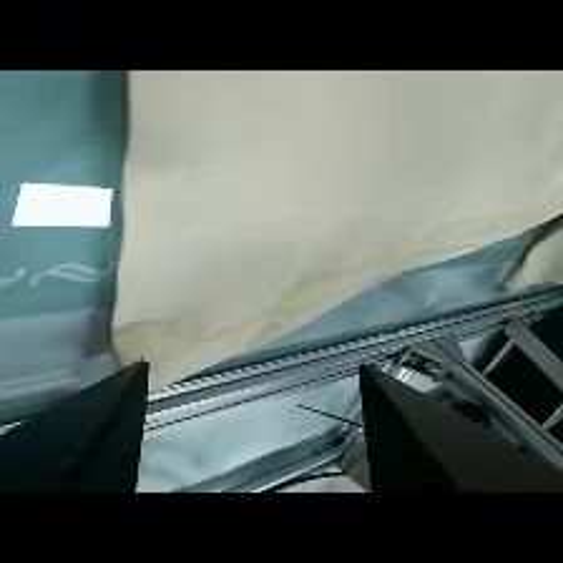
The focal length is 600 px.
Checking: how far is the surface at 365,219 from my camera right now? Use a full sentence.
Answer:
Relative to the camera, the surface at 365,219 sits at a depth of 12.4in.
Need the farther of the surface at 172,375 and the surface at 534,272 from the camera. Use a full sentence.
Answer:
Measured from the camera, the farther of the surface at 172,375 and the surface at 534,272 is the surface at 534,272.
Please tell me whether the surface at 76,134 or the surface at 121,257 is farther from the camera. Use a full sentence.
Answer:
Depth comparison of the surface at 76,134 and the surface at 121,257: the farther is the surface at 121,257.
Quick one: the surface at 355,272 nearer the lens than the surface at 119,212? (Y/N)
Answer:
N.
